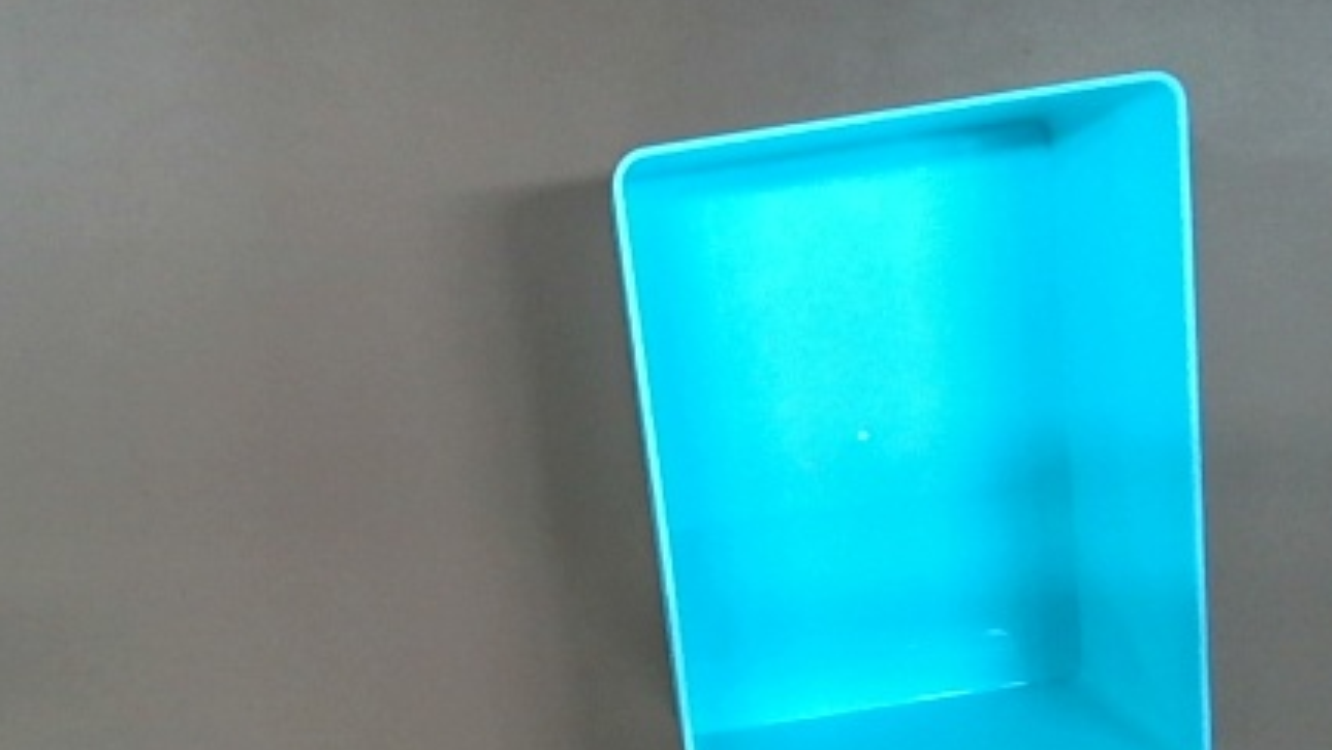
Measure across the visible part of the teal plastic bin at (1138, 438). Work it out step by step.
Physical span ≈ 25.1 cm
Edges: (653, 499), (1199, 428)
Apparent span = √((1199 − 653)² + (499 − 428)²) = 551 px
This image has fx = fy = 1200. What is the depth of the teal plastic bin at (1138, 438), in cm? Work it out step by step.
Distance = focal length × physical span ÷ apparent span = 1200 × 25.1 ÷ 551 = 54.7 cm
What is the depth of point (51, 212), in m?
0.599
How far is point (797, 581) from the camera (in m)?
0.633
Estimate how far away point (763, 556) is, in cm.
63.0
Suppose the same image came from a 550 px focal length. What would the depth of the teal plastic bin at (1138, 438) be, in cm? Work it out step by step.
Distance = focal length × physical span ÷ apparent span = 550 × 25.1 ÷ 551 = 25.1 cm
